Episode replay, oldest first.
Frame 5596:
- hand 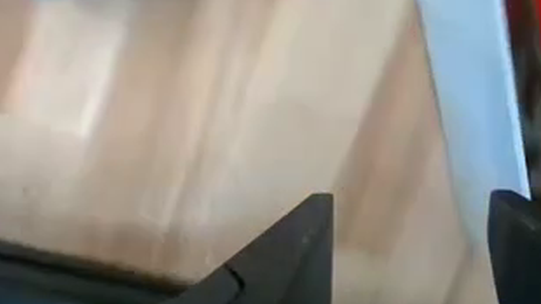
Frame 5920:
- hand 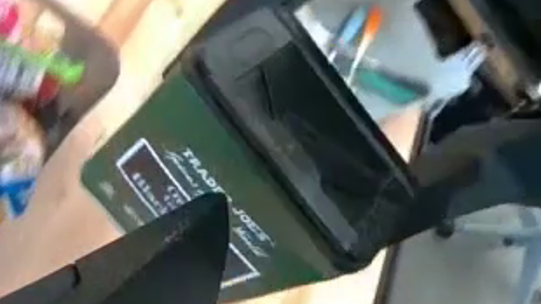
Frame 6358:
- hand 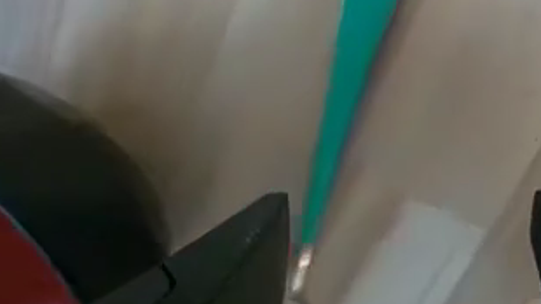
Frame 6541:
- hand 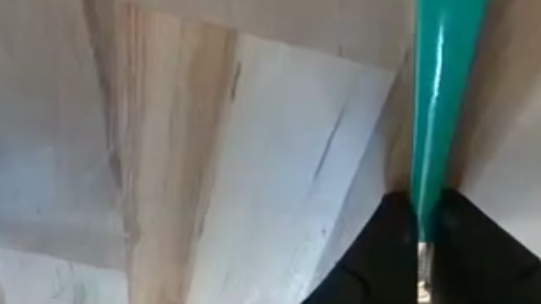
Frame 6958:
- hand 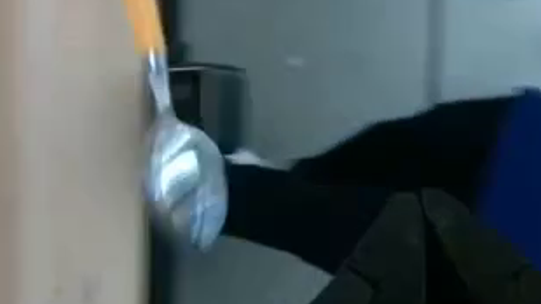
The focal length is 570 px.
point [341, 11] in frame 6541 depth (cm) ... 7.6
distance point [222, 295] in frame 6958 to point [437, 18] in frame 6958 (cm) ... 129.5
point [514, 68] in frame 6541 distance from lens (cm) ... 7.6
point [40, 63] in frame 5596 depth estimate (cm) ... 19.6
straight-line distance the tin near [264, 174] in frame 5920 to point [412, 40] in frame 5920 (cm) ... 53.5
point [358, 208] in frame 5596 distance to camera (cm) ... 22.4
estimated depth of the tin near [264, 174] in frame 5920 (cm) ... 12.1
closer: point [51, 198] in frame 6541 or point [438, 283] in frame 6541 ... point [438, 283] in frame 6541
